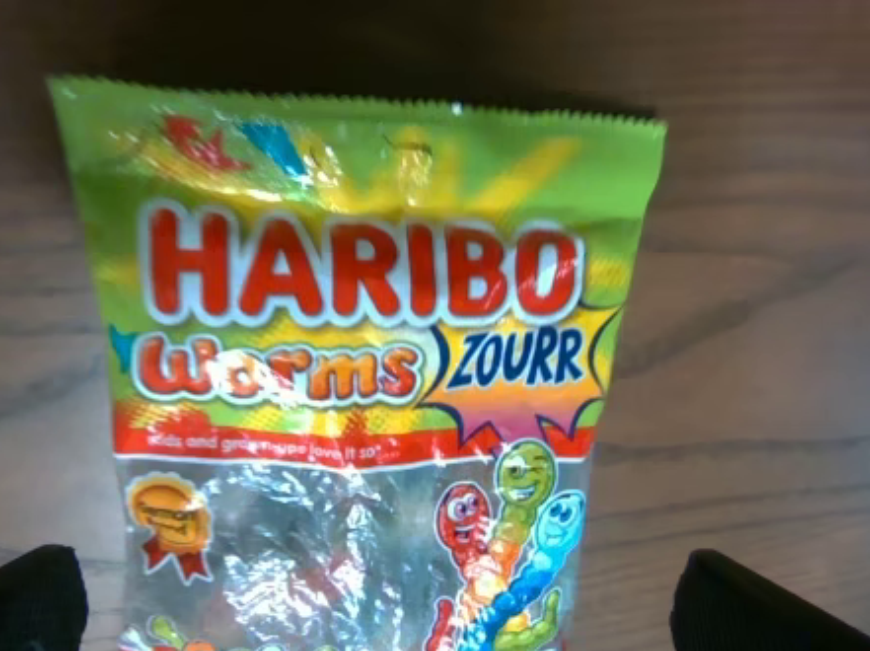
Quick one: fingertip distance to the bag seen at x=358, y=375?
Approximately 61 mm.
